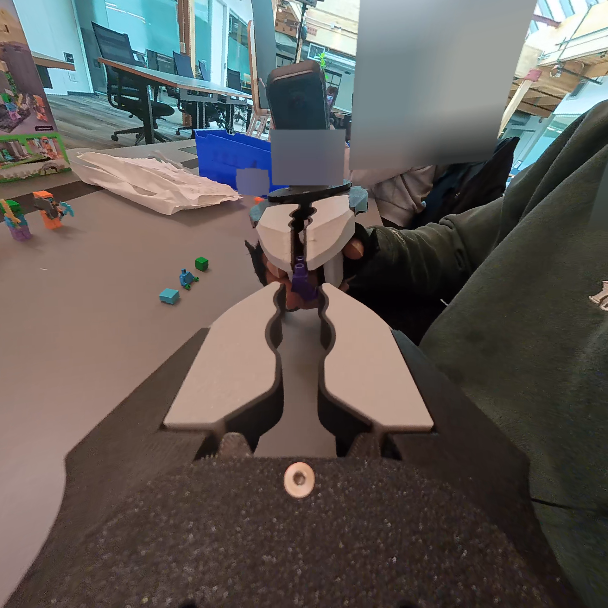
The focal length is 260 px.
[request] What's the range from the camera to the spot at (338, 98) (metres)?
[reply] 5.00 metres
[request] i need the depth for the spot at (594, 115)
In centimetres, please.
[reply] 22 centimetres
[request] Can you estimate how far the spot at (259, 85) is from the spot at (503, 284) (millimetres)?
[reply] 1025 millimetres
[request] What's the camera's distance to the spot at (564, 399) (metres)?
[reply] 0.16 metres
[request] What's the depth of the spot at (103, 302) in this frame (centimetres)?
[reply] 26 centimetres
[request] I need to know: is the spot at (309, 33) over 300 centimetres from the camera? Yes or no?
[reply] Yes
